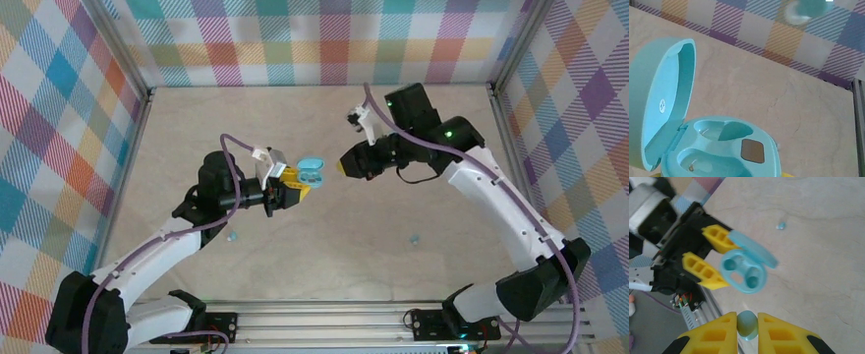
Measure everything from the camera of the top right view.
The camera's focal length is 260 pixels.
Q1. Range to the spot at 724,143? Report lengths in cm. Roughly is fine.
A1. Approximately 9cm.

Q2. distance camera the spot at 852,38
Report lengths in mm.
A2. The camera is 696mm from the spot at 852,38.

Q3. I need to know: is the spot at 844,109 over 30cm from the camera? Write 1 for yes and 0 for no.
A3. 1

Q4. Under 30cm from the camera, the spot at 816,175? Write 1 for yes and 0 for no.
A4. 0

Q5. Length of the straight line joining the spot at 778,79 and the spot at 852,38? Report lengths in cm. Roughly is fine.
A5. The distance is about 24cm.

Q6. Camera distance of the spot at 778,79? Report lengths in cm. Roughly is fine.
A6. Looks like 63cm.

